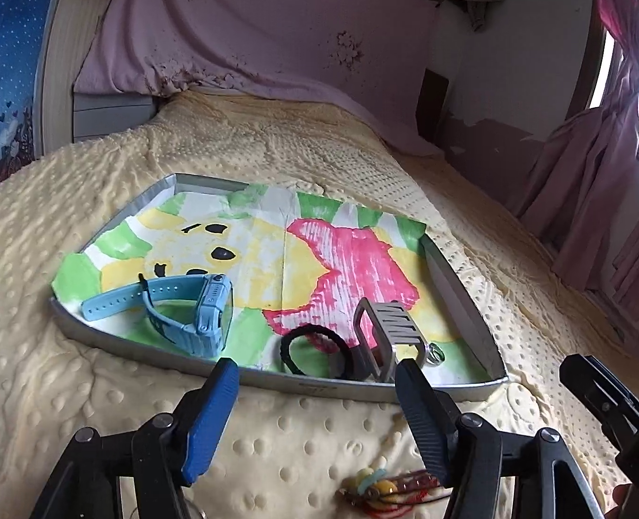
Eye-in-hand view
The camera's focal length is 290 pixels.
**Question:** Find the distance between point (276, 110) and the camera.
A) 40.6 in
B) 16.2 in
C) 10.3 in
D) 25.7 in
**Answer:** A) 40.6 in

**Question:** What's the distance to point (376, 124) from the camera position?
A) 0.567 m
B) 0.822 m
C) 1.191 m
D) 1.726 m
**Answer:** C) 1.191 m

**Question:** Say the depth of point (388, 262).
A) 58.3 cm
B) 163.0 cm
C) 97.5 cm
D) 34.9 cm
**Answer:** D) 34.9 cm

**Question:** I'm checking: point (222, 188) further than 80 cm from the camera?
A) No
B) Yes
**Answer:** A) No

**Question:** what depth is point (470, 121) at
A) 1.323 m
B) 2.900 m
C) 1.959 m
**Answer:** A) 1.323 m

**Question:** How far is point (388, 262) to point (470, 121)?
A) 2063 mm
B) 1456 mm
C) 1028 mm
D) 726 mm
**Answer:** B) 1456 mm

